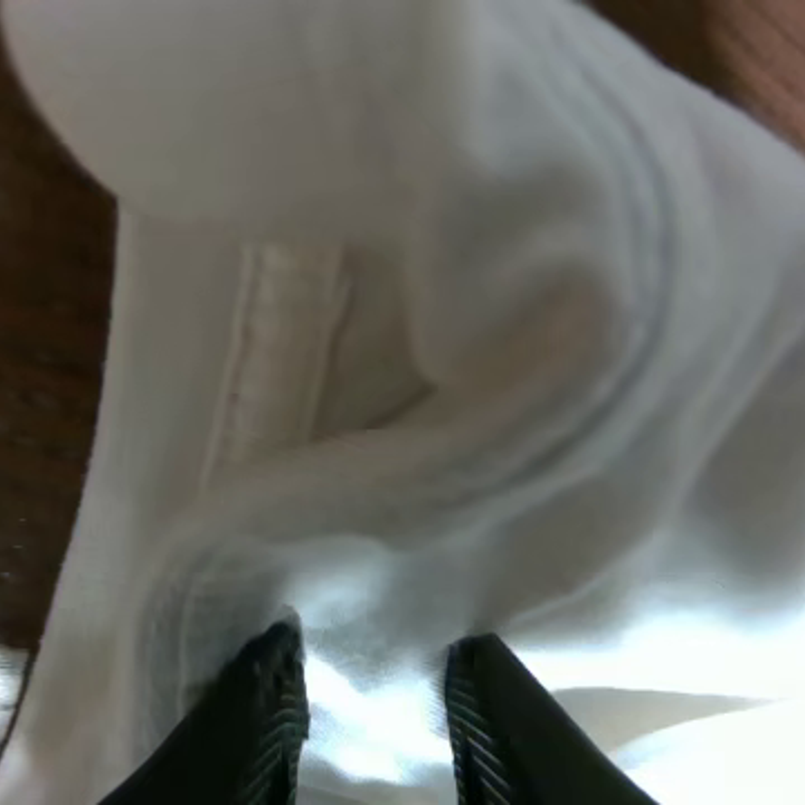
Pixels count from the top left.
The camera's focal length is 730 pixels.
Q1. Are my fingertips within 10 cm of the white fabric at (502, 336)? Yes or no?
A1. Yes

